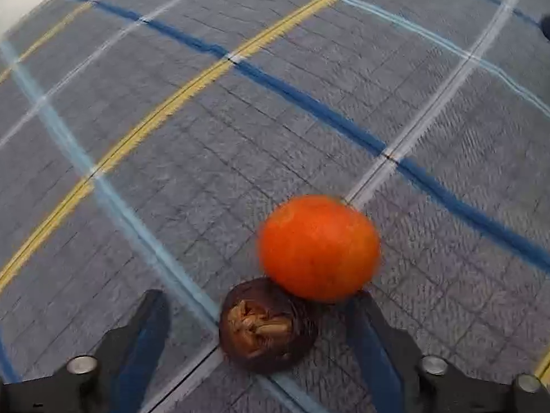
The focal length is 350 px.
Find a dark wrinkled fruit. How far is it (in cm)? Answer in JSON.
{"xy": [269, 329], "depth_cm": 10.3}
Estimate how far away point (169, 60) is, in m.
0.200
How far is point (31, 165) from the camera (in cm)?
18.3
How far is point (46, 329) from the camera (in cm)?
13.5
